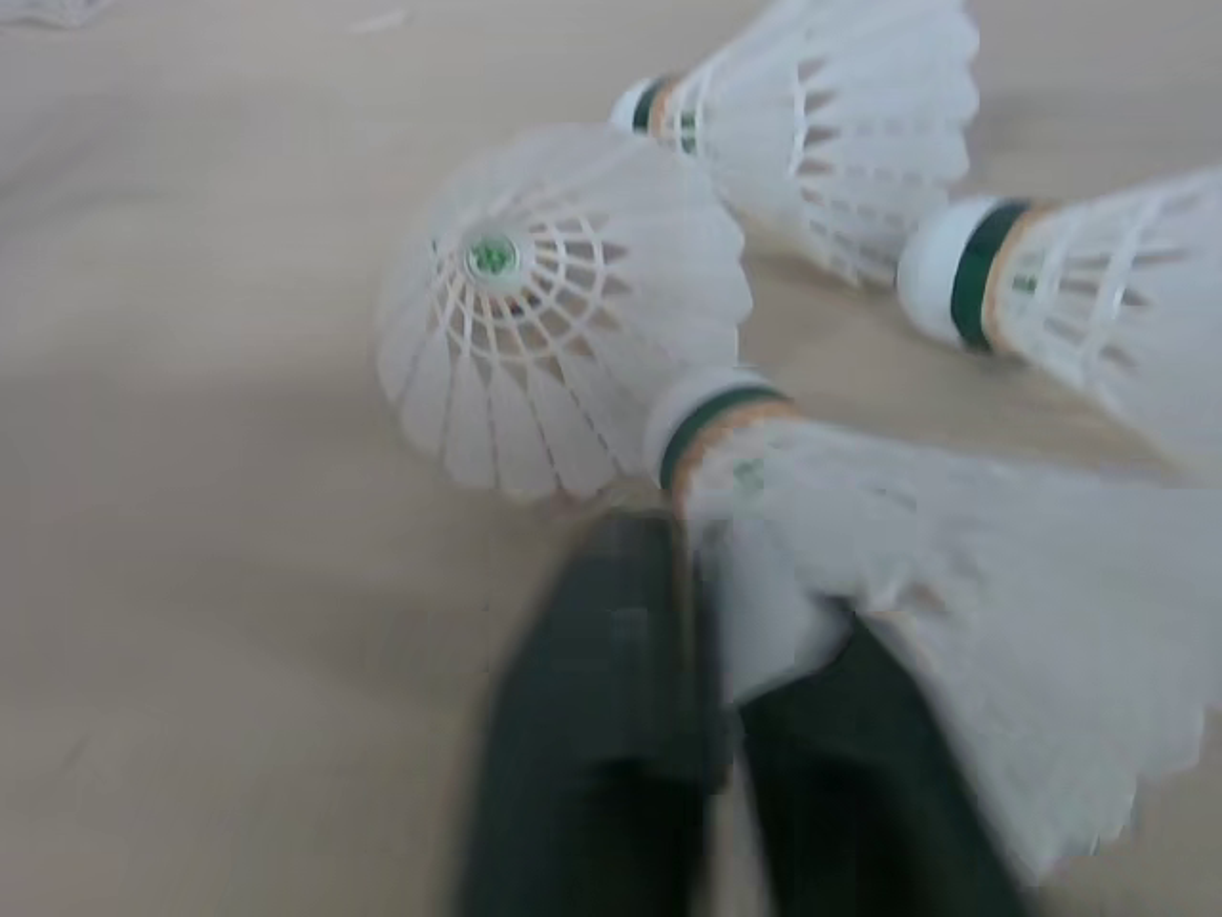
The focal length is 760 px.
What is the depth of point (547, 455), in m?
0.14
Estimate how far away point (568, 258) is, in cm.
13.9
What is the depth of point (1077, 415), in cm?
11.9
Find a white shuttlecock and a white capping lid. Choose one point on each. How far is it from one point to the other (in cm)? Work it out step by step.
White shuttlecock: at (569, 276), depth ≈ 13.9 cm
White capping lid: at (930, 256), depth ≈ 12.3 cm
Difference in the image plane ≈ 6.0 cm
Depth difference = 13.9 − 12.3 = 1.6 cm
Straight-line distance = √(difference in the image plane² + depth difference²) = √(6.0² + 1.6²) = 6.2 cm
